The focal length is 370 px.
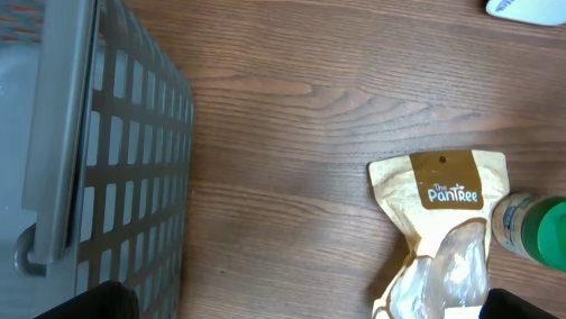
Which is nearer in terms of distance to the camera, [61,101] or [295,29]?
[61,101]

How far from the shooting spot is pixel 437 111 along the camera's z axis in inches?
15.59

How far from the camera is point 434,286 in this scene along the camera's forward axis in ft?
1.141

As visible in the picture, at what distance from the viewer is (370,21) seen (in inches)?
15.90

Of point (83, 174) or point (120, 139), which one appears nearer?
point (83, 174)

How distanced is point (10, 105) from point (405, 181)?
1.418 ft

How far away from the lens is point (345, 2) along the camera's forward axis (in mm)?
406

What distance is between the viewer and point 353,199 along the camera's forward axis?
40.1cm

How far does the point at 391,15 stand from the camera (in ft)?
1.319

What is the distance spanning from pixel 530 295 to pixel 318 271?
0.789ft

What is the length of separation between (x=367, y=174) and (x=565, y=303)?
0.874 ft

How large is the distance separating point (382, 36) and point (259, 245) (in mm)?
269

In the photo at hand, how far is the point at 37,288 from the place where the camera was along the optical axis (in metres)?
0.412

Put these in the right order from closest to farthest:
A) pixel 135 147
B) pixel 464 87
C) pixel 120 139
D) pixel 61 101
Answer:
pixel 61 101, pixel 120 139, pixel 135 147, pixel 464 87

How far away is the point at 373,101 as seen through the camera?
402 millimetres

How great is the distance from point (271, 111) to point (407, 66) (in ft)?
0.520

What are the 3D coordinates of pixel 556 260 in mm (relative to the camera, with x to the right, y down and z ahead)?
(242, 89, 302)

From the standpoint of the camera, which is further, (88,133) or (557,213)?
(557,213)

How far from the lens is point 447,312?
1.155 feet

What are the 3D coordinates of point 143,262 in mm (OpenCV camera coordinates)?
(-96, 71, 254)

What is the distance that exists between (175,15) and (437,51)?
0.962 ft

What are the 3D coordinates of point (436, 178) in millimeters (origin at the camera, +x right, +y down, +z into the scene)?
(156, 19, 361)

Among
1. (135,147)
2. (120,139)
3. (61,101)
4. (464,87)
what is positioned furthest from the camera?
(464,87)
